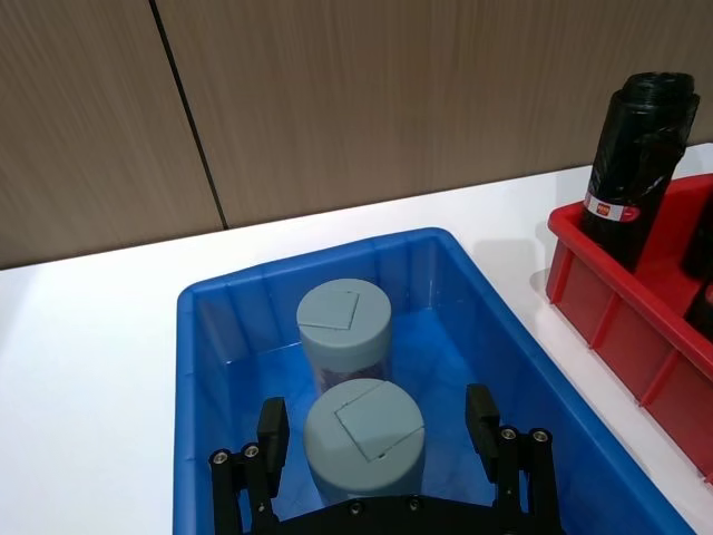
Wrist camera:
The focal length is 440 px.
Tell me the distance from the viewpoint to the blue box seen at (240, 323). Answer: around 291 mm
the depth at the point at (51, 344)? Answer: around 341 mm
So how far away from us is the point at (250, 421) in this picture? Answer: around 273 mm
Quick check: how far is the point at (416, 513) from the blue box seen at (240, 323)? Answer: around 196 mm
